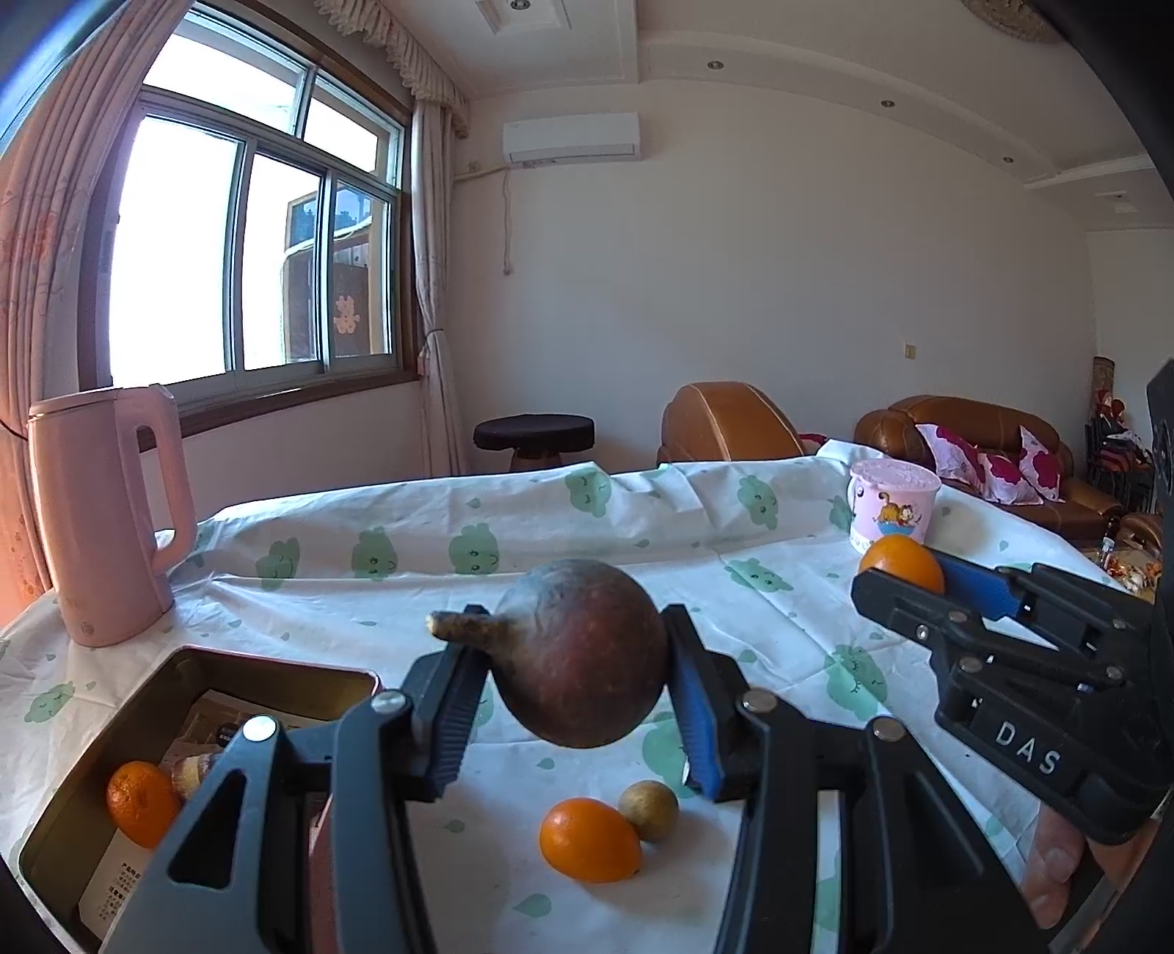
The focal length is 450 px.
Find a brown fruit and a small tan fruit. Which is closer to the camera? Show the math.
Brown fruit: pixel (577, 641), depth ≈ 9.2 cm
Small tan fruit: pixel (650, 806), depth ≈ 14.4 cm
Compare the depths: 9.2 < 14.4
Closer to the camera: brown fruit
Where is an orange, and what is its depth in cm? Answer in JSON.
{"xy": [585, 839], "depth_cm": 12.7}
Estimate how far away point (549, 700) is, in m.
0.09
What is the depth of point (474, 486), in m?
0.42
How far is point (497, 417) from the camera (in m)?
2.54
